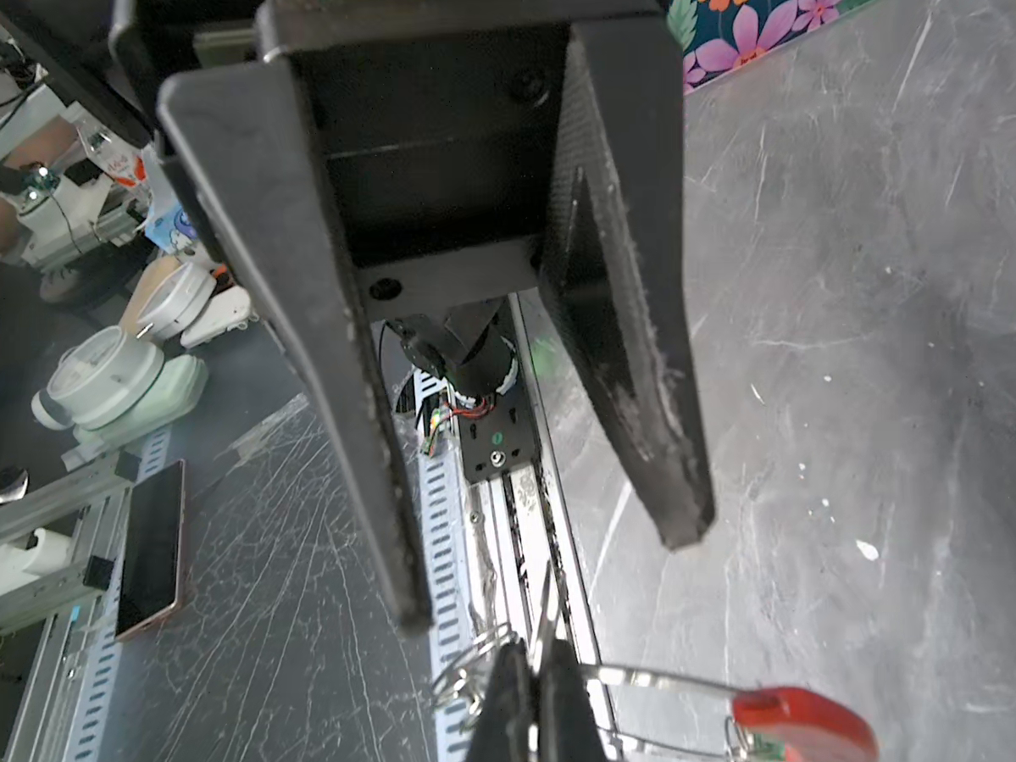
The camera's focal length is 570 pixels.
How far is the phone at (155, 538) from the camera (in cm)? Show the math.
Actual size ≈ 16.0 cm
Edge pixels: (148, 627), (161, 469)
Apparent size = √((161 − 148)² + (627 − 469)²) = 159 px
Depth = focal length × actual size ÷ apparent size = 570 × 16.0 ÷ 159 = 57.4 cm
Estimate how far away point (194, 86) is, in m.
0.082
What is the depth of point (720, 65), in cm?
71.7
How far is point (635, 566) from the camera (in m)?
0.417
